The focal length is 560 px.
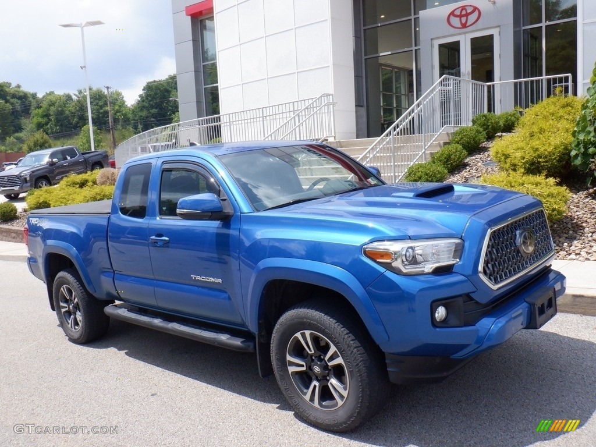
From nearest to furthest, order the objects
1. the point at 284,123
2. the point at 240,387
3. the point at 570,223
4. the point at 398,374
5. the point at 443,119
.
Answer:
1. the point at 398,374
2. the point at 240,387
3. the point at 570,223
4. the point at 443,119
5. the point at 284,123

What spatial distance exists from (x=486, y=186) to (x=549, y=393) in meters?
1.62

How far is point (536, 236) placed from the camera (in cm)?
404

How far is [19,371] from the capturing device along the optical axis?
212 inches

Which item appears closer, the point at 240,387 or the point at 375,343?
the point at 375,343

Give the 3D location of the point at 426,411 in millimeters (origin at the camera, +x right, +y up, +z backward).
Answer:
(880, -1291, -3859)

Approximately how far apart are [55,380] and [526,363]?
405cm

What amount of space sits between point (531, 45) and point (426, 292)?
1588 cm

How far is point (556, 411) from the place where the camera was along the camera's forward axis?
371 centimetres

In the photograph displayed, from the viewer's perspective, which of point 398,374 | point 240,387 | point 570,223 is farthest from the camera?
point 570,223

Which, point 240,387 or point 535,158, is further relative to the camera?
point 535,158

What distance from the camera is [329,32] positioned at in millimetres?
18359

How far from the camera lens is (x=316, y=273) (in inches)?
137

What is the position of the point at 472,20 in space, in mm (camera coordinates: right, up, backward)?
(5139, 5959, -16531)

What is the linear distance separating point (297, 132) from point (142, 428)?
44.9ft

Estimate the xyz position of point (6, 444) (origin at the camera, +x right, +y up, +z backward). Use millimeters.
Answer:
(-2050, -1551, -3951)

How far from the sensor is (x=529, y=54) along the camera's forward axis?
1667 cm

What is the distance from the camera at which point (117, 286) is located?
5262 mm

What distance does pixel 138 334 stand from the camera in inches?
249

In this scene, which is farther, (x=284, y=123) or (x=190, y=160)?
(x=284, y=123)

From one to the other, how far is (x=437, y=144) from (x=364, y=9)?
9.32 m

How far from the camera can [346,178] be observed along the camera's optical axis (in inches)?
196

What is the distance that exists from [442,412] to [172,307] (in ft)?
7.60
